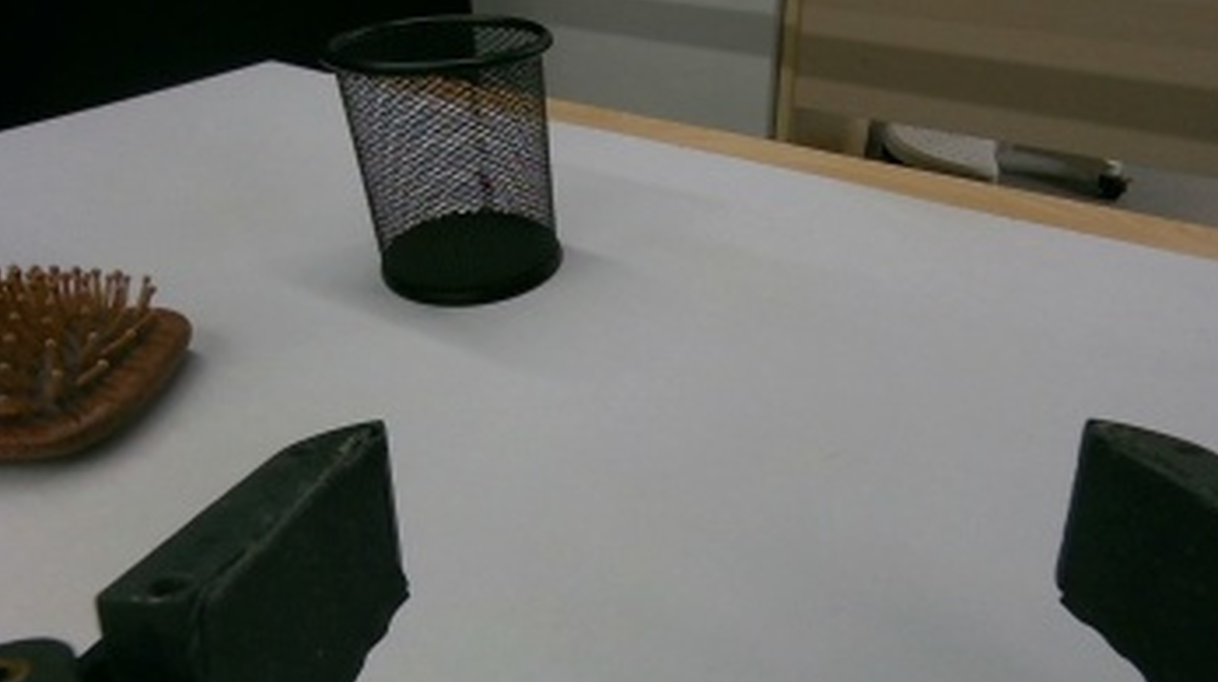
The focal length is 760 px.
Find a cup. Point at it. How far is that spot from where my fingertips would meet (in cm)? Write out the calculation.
Where the fingertips would meet: pixel (723, 449), depth ≈ 11.2 cm
Cup: pixel (435, 75), depth ≈ 26.7 cm
Forward = object depth - fingertip depth = 26.7 - 11.2 = 15.5 cm
Right of the fingertips ≈ -8.9 cm
Down from the fingertips ≈ -12.3 cm
Total distance = sqrt(forward^2 + right^2 + down^2) = sqrt(15.5^2 + (-8.9)^2 + (-12.3)^2) = 21.7 cm
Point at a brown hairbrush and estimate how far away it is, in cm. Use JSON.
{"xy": [54, 351], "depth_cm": 24.6}
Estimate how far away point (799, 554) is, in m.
0.214
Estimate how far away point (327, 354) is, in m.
0.295
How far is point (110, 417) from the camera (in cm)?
24.5
